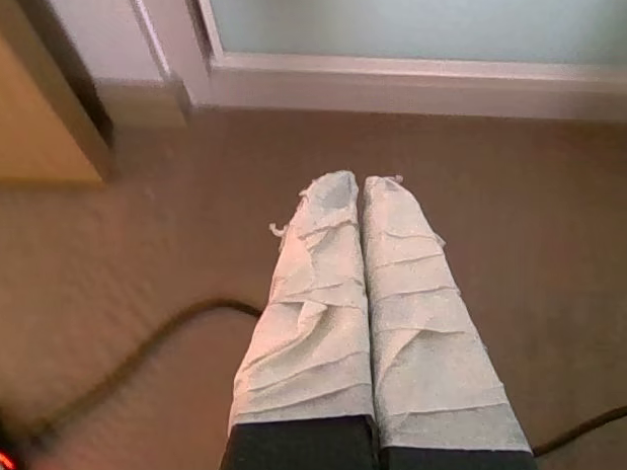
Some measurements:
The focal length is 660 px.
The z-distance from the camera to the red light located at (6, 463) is 62.3 centimetres.
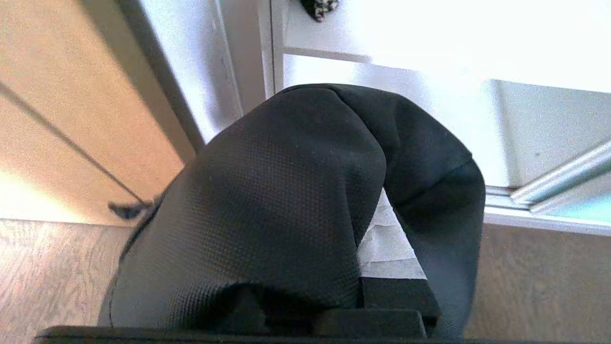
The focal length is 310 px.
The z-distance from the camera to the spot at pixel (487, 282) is 92.7 centimetres.
